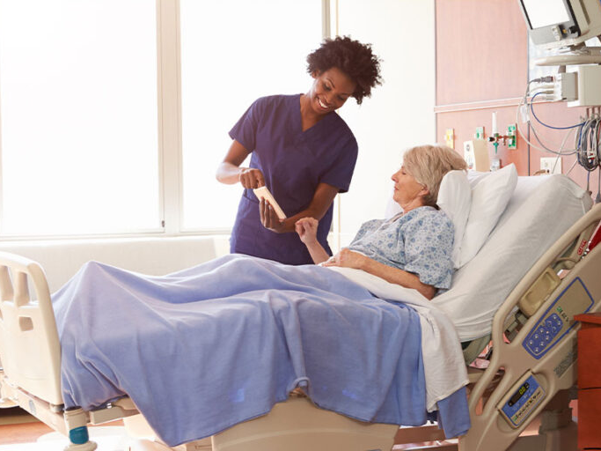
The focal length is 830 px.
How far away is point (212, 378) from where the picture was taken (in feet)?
6.56

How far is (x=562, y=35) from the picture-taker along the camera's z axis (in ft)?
9.24

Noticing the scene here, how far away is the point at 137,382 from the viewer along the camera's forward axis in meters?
1.90

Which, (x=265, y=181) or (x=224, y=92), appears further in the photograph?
(x=224, y=92)

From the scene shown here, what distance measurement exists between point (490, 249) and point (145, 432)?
1.20 metres

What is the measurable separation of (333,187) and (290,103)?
343mm

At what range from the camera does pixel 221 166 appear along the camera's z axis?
3.03 meters

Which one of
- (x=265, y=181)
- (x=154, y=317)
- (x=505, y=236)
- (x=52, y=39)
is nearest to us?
(x=154, y=317)

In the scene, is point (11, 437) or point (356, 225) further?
point (356, 225)

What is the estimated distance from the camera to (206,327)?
2.02 m

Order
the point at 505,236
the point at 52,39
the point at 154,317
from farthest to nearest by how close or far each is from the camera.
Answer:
1. the point at 52,39
2. the point at 505,236
3. the point at 154,317

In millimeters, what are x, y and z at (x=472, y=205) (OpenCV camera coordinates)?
(549, -63, 2666)

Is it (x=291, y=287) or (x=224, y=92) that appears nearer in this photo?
(x=291, y=287)

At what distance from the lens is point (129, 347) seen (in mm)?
1917

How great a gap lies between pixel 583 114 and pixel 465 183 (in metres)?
0.86

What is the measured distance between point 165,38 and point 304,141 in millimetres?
2314

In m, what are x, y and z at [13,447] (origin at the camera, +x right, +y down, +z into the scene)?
(-1.11, 0.86, 3.22)

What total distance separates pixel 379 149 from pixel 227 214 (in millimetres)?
1096

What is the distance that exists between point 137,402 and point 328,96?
134cm

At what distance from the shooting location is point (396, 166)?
15.0 ft

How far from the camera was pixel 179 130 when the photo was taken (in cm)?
503

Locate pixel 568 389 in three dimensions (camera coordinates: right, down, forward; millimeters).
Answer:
(877, 538, 2733)

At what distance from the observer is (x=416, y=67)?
14.1 feet
